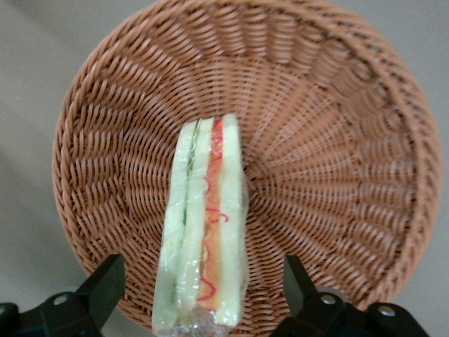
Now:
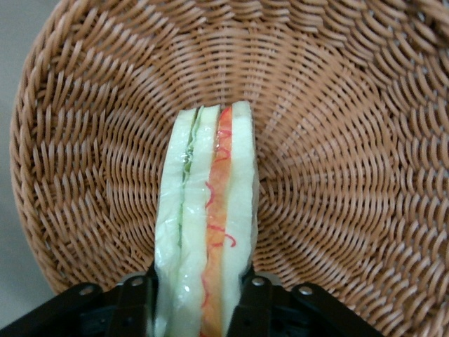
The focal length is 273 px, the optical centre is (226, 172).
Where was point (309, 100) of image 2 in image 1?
[285, 114]
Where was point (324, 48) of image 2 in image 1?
[294, 74]
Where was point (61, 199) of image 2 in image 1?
[91, 203]
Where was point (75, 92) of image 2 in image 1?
[101, 118]
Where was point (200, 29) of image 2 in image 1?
[197, 63]
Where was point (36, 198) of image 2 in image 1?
[73, 203]
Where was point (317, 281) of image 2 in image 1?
[301, 258]
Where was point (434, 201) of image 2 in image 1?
[383, 188]
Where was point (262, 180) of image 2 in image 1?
[251, 179]
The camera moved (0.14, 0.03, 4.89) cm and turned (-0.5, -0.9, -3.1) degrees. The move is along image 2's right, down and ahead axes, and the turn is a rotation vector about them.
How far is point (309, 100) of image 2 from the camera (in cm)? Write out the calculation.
Match in image 1: (285, 114)
Lens distortion: small
Without the rotation = (285, 114) rotated by (0.5, 0.9, 3.1) degrees = (293, 115)
Disparity in x = 293 - 309 = -16 px
Pixels from centre = 293 - 226 = 67 px
Depth = (focal length × move right - pixels from centre × move ahead) / disparity = (273 × 0.14 - 67 × 4.89) / (-16) = (38.22 - 327.63) / (-16) = -289.41 / (-16) = 18.1 cm
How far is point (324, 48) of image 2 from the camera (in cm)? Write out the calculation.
Match in image 1: (294, 74)
Lens distortion: small
Without the rotation = (294, 74) rotated by (0.5, 0.9, 3.1) degrees = (304, 75)
Disparity in y = 75 - 48 = 27 px
Pixels from centre = 75 - 172 = -97 px
Depth = (focal length × move down - pixels from centre × move ahead) / disparity = (273 × 0.03 - (-97) × 4.89) / 27 = (8.19 - (-474.33)) / 27 = 482.52 / 27 = 17.9 cm
